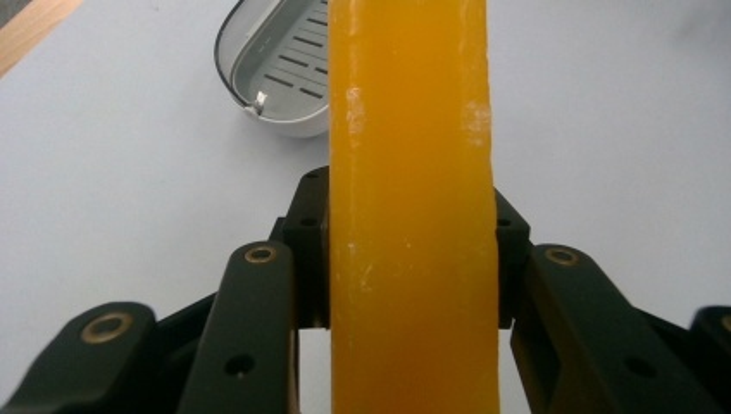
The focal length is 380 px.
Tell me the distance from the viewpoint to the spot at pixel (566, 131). 9.8 inches
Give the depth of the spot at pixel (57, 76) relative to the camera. 10.9 inches
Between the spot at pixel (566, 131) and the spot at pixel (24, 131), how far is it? 15.0 inches
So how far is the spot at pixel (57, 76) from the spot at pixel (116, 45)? 1.9 inches
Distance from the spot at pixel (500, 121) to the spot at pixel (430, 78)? 7.7 inches
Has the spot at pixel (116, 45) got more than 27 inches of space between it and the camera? no
